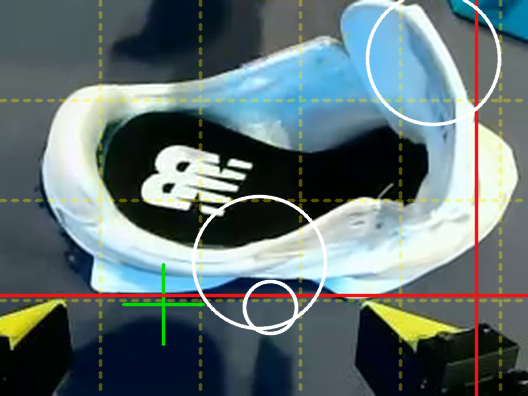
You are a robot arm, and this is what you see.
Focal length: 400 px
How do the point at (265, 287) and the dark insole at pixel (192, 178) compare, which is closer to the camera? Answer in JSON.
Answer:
{"value": "dark insole at pixel (192, 178)"}
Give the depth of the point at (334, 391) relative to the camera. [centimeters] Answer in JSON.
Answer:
{"value_cm": 22.9}
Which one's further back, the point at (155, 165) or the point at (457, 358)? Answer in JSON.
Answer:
{"value": "point at (155, 165)"}
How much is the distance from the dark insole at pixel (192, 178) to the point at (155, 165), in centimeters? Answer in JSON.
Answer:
{"value_cm": 1.9}
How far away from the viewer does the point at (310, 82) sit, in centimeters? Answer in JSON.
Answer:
{"value_cm": 18.0}
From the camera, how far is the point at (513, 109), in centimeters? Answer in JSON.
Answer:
{"value_cm": 33.4}
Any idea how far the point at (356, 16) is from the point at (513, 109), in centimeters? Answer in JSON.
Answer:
{"value_cm": 29.3}
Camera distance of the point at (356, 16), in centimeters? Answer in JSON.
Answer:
{"value_cm": 13.4}
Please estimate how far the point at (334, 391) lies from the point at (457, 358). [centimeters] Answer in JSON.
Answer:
{"value_cm": 17.8}
